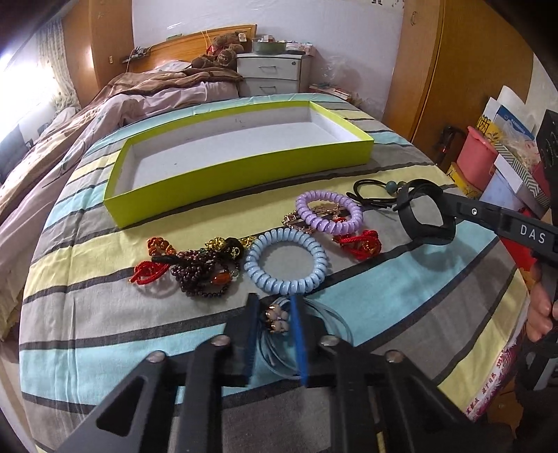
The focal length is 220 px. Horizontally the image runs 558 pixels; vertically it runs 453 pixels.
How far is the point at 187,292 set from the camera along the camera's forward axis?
0.417ft

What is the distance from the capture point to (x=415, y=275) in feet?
0.460

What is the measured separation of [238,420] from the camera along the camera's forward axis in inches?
3.32

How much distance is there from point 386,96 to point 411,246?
1712 mm

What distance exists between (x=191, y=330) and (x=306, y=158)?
170mm

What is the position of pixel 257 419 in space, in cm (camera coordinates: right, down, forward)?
(-1.0, 9.3, 8.5)

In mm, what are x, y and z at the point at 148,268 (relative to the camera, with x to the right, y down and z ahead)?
(-86, 16, 125)

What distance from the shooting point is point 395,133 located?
0.305m

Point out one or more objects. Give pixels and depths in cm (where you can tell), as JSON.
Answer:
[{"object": "white nightstand", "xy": [272, 75], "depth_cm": 97.8}, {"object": "flower charm", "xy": [276, 319], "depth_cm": 11.5}, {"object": "pink container", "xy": [478, 159]}, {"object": "blue coil band", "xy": [286, 261]}, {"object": "bead", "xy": [375, 195], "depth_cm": 19.7}, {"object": "purple coil band", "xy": [329, 211]}]

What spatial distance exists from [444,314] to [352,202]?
0.118m

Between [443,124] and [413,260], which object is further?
[443,124]

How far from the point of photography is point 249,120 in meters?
0.275

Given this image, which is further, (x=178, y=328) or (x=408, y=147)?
(x=408, y=147)

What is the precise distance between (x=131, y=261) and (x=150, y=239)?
0.99 inches

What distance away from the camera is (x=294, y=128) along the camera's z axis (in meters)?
0.280

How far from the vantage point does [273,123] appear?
0.937 ft

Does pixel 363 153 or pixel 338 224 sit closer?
pixel 338 224

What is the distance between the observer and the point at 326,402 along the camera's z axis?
3.60 inches
